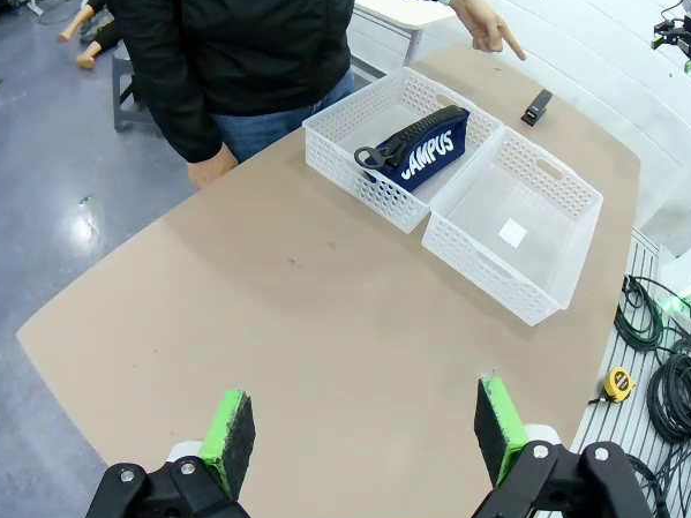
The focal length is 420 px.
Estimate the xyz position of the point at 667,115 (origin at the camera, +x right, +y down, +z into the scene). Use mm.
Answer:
(1474, -648, 1419)

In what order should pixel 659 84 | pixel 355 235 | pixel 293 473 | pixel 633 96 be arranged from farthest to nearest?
pixel 633 96 > pixel 659 84 > pixel 355 235 > pixel 293 473

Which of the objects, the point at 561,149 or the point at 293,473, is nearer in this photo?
the point at 293,473

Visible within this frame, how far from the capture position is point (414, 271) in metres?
0.537

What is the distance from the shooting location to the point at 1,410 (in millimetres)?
1000

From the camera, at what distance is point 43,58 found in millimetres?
2042

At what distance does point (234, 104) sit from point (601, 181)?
74.4cm

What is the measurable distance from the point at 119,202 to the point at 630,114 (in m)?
2.325

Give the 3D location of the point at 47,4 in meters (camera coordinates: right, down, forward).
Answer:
(-2.616, -2.265, 2.497)

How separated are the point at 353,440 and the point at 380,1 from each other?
1170 millimetres

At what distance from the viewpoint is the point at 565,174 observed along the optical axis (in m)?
0.628

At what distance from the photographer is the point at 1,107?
5.699ft

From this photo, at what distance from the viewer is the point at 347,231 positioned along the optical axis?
0.554 meters

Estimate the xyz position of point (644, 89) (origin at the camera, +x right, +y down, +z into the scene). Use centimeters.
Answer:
(135.8, -76.3, 143.4)

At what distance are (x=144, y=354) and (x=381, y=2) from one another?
113.6cm

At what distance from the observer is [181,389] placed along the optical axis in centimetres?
39.6

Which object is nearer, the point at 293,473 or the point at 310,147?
the point at 293,473

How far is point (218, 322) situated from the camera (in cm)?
44.7

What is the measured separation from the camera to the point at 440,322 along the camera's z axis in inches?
19.73

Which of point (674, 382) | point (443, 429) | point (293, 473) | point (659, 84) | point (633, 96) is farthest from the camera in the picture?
point (633, 96)

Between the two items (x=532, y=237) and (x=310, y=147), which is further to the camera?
(x=532, y=237)

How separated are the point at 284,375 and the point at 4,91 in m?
2.738

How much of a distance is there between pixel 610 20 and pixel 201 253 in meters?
1.900
